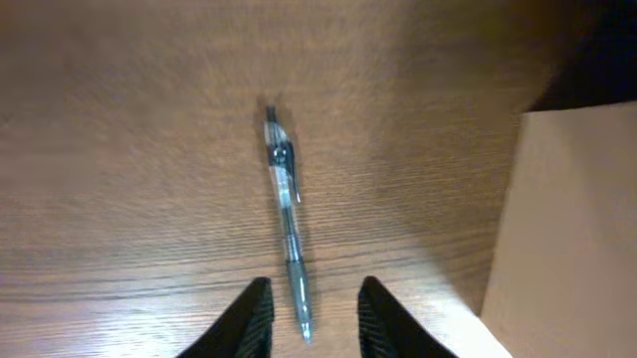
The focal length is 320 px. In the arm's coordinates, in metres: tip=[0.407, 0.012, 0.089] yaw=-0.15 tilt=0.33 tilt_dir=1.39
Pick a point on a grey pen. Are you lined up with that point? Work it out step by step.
Grey pen: at (282, 163)
Going straight down, the gripper lands at: (315, 216)
Error right in the image ≈ -0.019 m
Error up in the image ≈ 0.032 m
Image right, in the arm's axes = (cos(yaw), sin(yaw)) = (cos(-0.15), sin(-0.15)) = (0.989, -0.149)
Image up, in the arm's axes = (-sin(yaw), cos(yaw)) = (0.149, 0.989)
Move = error right * image right + error up * image up = -0.019 * (0.989, -0.149) + 0.032 * (0.149, 0.989) = (-0.014, 0.034) m
New position = tip + move = (0.407, 0.012) + (-0.014, 0.034) = (0.393, 0.046) m
Length of the move = sqrt((-0.014)^2 + 0.034^2) = 0.037 m
Lined up (within 0.02 m)? 0.037 >= 0.02, so no
